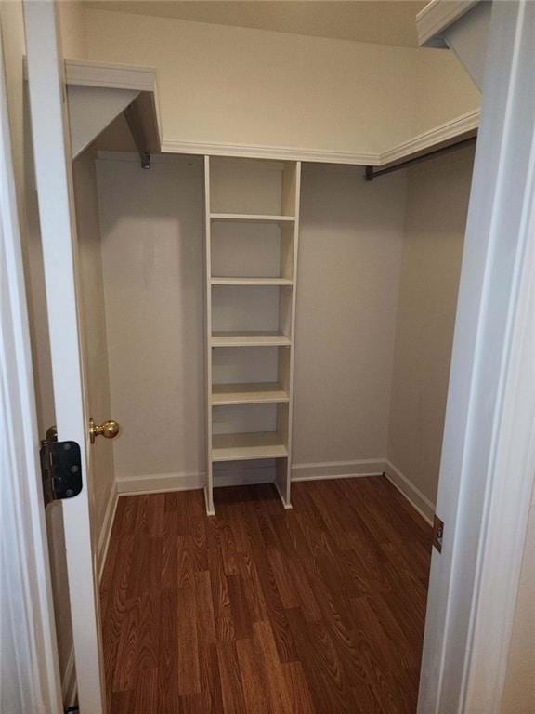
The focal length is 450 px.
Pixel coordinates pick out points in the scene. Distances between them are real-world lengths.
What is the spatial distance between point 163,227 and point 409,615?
2.32 m

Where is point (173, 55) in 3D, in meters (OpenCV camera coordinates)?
(-0.50, -1.60, 2.38)

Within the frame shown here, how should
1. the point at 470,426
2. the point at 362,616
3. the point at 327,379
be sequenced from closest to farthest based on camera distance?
1. the point at 470,426
2. the point at 362,616
3. the point at 327,379

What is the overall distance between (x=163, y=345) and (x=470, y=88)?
213 centimetres

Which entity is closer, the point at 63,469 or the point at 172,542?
the point at 63,469

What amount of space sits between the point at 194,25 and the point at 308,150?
0.92 metres

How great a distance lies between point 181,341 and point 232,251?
63cm

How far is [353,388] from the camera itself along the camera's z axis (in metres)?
3.06

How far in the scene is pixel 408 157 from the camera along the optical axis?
2223 millimetres

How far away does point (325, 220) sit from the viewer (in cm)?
277

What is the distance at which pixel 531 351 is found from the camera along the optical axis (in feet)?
2.25

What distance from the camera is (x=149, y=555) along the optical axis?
7.50 feet

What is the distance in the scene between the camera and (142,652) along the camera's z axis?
5.70ft

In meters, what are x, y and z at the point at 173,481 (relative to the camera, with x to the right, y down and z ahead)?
(-0.61, 0.81, 2.91)

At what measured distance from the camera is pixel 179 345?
9.02ft

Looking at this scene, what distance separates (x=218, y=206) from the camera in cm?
262

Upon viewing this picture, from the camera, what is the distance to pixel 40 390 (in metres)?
1.01

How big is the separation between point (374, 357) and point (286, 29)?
1981 millimetres

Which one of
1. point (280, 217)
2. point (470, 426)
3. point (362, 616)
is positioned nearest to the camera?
point (470, 426)

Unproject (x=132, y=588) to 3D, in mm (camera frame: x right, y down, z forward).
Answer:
(-622, 1067, 2059)

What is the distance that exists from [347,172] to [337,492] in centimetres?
203

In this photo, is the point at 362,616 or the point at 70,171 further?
the point at 362,616

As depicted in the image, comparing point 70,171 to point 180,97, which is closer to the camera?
point 70,171
